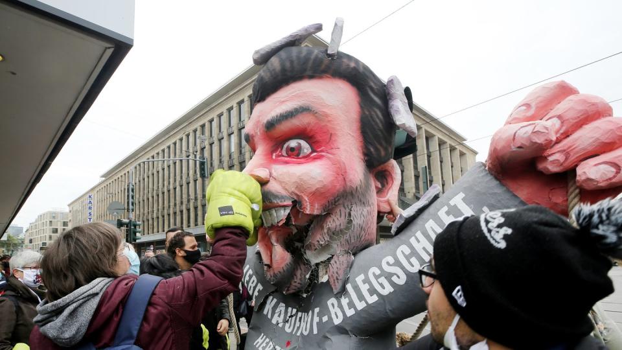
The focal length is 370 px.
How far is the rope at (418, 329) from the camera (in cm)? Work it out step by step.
Edges: (428, 314), (410, 341)
Real span ~ 13.8 cm
Apparent span = sqrt((428 - 410)**2 + (341 - 314)**2) = 32 px
Depth = focal length * real span / apparent span = 370 * 13.8 / 32 = 159.6 cm
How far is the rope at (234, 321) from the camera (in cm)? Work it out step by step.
Edges: (232, 293), (235, 349)
Real span ~ 34.5 cm
Apparent span = sqrt((235 - 232)**2 + (349 - 293)**2) = 56 px
Depth = focal length * real span / apparent span = 370 * 34.5 / 56 = 227.9 cm
